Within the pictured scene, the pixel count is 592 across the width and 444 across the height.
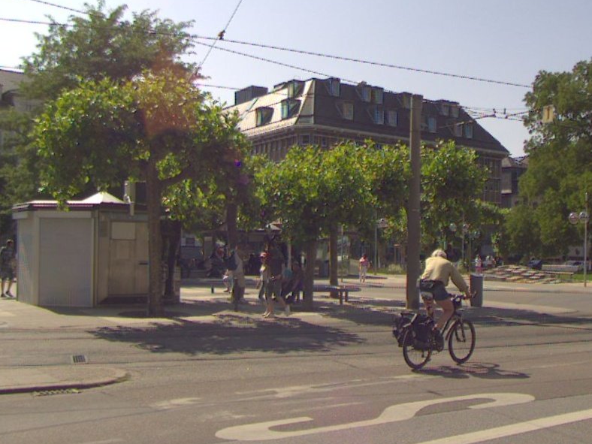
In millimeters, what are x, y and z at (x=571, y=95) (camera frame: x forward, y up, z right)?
(65767, 10707, 24117)

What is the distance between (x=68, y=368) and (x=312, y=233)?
11.0 m

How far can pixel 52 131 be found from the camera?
17.2 meters

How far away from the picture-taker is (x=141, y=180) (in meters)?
18.4

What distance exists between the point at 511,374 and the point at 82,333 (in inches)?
340

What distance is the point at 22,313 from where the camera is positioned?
17909mm

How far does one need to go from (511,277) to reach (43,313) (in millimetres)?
31872

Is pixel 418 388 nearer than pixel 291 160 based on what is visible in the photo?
Yes

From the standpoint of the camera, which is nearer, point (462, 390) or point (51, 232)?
point (462, 390)

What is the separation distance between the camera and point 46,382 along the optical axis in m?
9.19

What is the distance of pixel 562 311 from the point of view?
2165cm

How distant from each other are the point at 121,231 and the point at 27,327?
16.5ft

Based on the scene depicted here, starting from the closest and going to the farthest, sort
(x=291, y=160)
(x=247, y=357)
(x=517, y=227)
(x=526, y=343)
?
(x=247, y=357) < (x=526, y=343) < (x=291, y=160) < (x=517, y=227)

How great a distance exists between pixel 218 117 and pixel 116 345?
24.0 ft

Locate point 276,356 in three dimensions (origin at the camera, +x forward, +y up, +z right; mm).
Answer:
(12270, -2156, -331)

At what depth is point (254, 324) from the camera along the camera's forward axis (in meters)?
16.8

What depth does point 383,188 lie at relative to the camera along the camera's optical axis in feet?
73.0

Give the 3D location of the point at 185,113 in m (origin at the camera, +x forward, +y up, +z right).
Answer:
(17.84, 2.52, -2.68)

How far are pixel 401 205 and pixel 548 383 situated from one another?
14623mm

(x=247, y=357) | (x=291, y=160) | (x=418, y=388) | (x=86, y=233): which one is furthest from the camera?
(x=291, y=160)

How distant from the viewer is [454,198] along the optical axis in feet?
74.7

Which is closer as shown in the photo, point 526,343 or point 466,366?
point 466,366

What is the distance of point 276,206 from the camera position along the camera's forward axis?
2115cm
